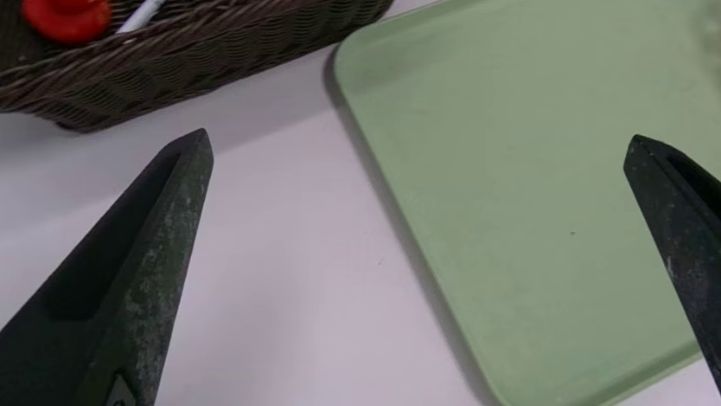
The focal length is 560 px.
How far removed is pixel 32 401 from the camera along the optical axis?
2.56 inches

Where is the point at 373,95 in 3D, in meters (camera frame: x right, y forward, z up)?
(0.008, 0.365, 0.071)

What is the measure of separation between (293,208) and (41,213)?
155mm

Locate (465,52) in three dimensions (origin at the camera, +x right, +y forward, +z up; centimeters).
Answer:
(7.2, 37.6, 10.4)

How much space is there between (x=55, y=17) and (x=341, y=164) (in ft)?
0.665

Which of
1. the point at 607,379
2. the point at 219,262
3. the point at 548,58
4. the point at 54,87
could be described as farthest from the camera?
the point at 548,58

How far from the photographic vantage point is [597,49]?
0.374m

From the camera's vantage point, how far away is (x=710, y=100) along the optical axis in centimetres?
35.5

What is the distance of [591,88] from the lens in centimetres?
36.2

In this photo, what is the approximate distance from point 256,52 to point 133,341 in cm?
28.6

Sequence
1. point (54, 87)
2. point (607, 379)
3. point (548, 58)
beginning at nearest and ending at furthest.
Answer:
point (54, 87) → point (607, 379) → point (548, 58)

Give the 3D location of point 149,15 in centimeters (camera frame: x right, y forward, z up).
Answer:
(-14.5, 37.8, 12.9)

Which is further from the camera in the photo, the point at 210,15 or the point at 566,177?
the point at 566,177

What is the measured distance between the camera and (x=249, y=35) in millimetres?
315

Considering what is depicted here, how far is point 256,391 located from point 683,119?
12.17 inches

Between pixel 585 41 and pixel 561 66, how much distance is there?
2.9 cm

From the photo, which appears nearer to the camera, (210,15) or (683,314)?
(210,15)

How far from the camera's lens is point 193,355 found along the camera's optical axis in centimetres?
31.0

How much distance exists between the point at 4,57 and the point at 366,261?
9.93 inches

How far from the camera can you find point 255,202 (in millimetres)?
342

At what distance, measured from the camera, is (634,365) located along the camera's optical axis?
0.298 m

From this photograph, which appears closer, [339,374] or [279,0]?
[279,0]

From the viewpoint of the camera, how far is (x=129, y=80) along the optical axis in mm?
307
